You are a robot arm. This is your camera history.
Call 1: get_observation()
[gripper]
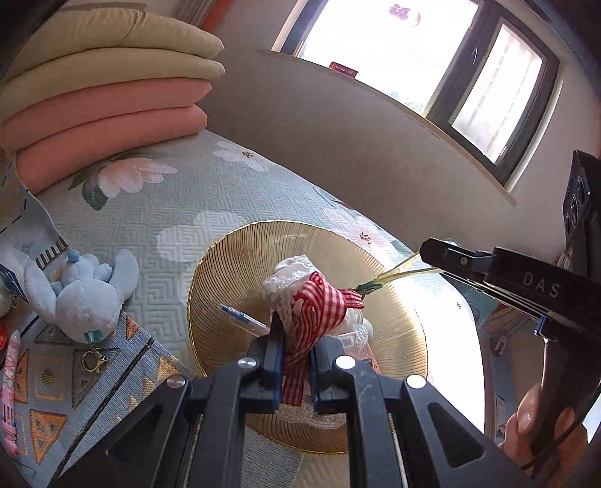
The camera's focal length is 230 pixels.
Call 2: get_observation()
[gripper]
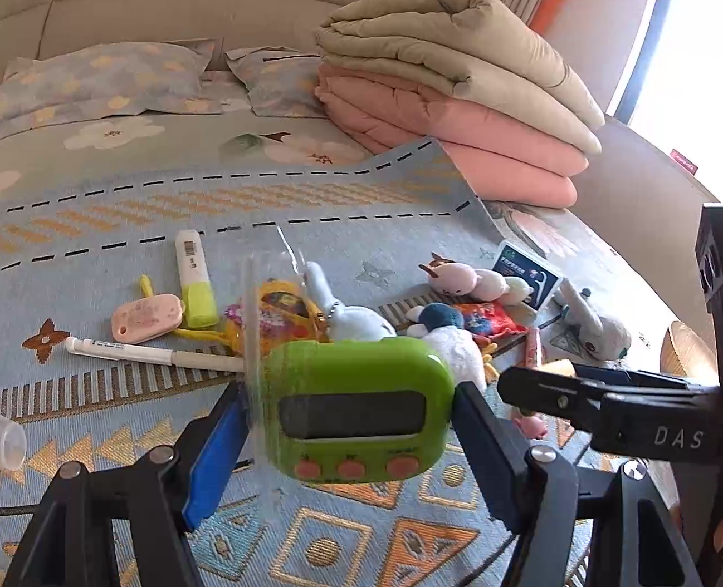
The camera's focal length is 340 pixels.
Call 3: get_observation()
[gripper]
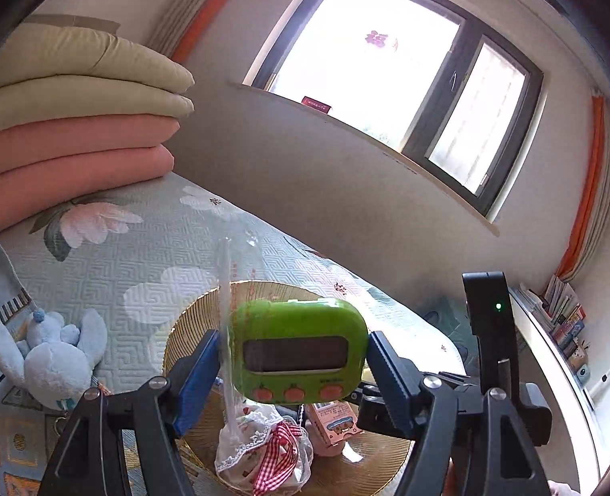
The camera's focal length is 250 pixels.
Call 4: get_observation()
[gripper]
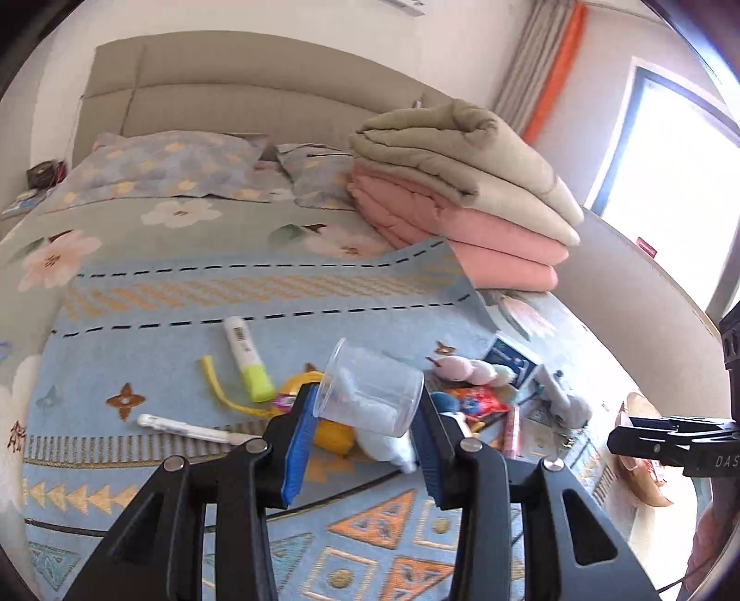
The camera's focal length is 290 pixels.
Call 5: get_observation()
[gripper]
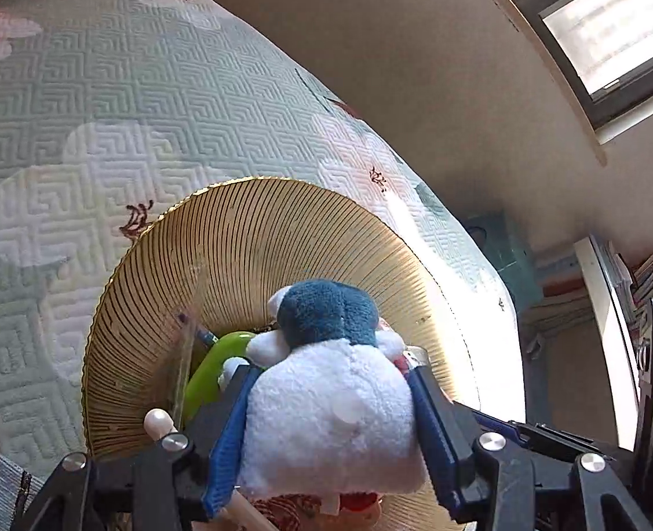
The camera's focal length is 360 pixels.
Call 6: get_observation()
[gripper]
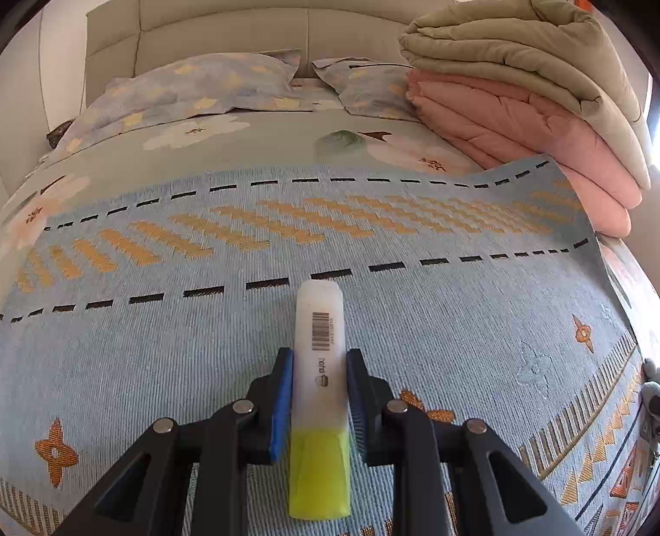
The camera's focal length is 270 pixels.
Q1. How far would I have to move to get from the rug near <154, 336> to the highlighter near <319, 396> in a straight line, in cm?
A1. Looks like 9.6 centimetres.

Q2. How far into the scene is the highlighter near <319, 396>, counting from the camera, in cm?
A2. About 9.9 centimetres from the camera.

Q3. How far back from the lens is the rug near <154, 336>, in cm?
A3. I'd say 11.9 centimetres.

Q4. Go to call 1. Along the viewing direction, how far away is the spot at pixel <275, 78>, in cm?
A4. Around 95.6 centimetres.

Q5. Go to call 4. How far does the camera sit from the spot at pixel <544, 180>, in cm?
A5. Around 48.9 centimetres.

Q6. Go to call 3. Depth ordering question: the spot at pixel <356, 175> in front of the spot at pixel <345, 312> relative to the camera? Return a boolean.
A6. false

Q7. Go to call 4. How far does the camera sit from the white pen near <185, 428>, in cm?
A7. Estimated at 18.8 centimetres.

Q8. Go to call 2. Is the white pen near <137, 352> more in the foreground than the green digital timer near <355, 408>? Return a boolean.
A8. false

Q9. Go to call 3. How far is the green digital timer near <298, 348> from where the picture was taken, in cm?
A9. About 10.1 centimetres.

